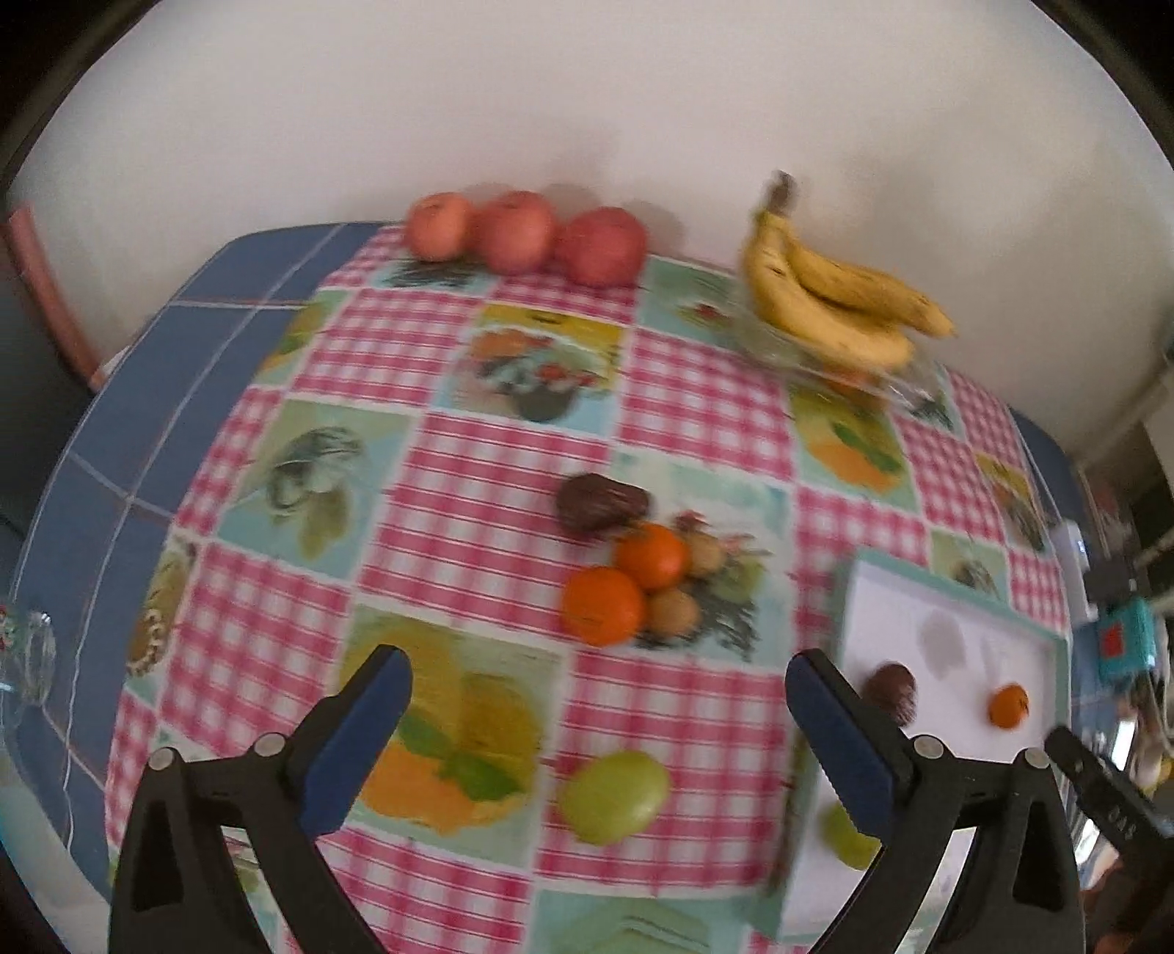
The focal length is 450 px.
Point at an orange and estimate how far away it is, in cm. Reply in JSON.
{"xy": [605, 607], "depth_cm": 20.5}
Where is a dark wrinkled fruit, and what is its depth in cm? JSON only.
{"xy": [588, 501], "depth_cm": 23.3}
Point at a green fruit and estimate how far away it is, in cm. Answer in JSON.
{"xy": [617, 793], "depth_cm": 16.5}
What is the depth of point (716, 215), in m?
0.358
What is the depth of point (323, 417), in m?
0.268
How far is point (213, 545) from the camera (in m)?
0.217
